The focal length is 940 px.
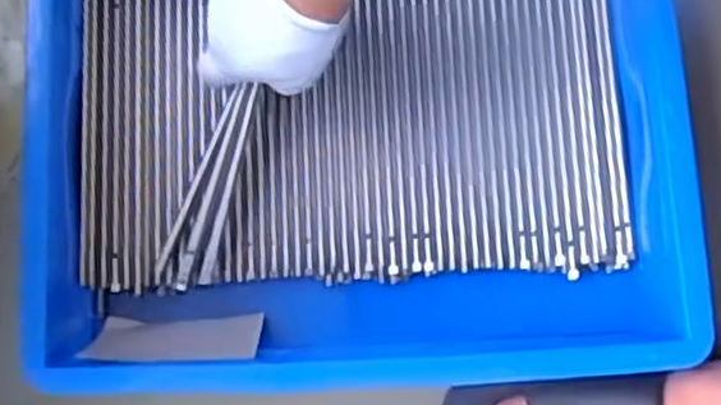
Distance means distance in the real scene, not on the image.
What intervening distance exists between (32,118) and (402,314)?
0.285 metres

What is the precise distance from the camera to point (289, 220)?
0.646 meters

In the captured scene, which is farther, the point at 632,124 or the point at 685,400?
the point at 632,124

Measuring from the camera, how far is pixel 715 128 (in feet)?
2.537

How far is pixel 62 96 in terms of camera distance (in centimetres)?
64.3

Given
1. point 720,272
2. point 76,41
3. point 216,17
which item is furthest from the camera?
point 720,272

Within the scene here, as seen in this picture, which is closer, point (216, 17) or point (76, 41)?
point (216, 17)

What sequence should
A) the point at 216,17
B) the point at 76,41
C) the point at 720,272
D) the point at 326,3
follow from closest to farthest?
the point at 326,3 → the point at 216,17 → the point at 76,41 → the point at 720,272

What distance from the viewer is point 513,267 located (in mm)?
655

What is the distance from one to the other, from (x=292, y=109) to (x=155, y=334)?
184 millimetres

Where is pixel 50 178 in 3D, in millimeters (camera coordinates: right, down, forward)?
(-208, -16, 625)

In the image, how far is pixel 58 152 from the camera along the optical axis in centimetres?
63.6

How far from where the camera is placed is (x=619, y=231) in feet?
2.134

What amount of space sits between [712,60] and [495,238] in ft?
0.883

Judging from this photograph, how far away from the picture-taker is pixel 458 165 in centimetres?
65.7

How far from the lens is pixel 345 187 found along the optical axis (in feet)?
2.121

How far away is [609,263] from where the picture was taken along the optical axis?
65.0cm

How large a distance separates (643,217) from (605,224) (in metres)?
0.026

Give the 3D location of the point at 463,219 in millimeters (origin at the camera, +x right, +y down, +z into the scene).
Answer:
(71, 11, 657)

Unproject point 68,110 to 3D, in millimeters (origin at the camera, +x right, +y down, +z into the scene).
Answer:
(-204, -64, 647)

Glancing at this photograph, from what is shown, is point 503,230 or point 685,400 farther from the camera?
point 503,230

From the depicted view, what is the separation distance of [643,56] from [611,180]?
9.0 centimetres

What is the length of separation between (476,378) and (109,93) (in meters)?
0.335
